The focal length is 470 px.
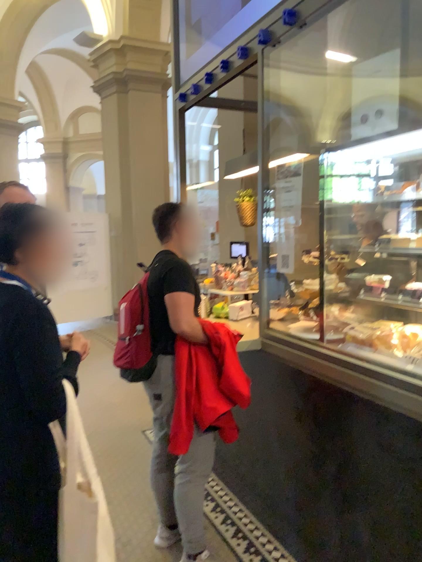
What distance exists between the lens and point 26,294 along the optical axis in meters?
1.32

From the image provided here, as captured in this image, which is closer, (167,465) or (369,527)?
(369,527)

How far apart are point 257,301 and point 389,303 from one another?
0.71 m

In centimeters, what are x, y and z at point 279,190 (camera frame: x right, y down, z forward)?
(32, -42, 225)

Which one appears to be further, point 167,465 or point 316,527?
point 167,465

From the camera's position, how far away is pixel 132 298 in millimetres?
2145

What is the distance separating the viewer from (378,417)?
64.5 inches

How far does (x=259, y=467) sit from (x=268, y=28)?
219cm

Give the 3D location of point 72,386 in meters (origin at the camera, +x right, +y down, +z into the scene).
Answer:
(-0.41, 0.31, 1.37)

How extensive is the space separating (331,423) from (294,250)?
834 millimetres

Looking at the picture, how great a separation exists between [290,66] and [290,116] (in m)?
0.47

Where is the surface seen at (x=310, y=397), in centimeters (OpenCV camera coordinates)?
(42, 50, 200)

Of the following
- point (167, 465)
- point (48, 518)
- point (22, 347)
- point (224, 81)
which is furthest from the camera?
point (224, 81)

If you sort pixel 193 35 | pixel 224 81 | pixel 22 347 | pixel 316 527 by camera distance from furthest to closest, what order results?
pixel 193 35, pixel 224 81, pixel 316 527, pixel 22 347

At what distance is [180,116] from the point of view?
3.27 m

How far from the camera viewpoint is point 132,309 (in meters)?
2.14

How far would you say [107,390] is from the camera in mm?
4344

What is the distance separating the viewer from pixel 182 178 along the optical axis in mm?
3330

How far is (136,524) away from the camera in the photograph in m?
2.45

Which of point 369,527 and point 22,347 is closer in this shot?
point 22,347

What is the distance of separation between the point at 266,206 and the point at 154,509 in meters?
1.74

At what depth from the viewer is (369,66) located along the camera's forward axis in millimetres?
1834

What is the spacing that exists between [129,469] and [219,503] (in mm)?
694
